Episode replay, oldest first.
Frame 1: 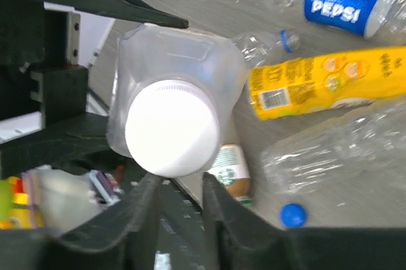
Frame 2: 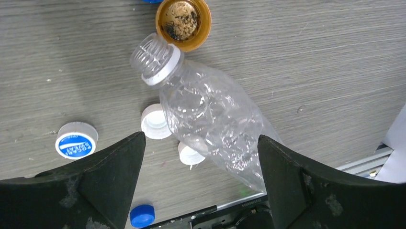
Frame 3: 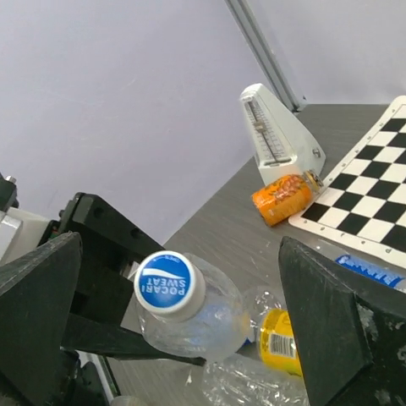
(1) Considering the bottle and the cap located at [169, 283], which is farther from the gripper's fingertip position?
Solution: bottle
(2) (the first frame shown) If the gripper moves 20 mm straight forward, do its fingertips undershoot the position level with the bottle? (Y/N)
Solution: Y
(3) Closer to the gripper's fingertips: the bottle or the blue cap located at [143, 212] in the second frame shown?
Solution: bottle
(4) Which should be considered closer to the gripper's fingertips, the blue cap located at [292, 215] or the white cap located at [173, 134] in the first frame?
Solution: white cap
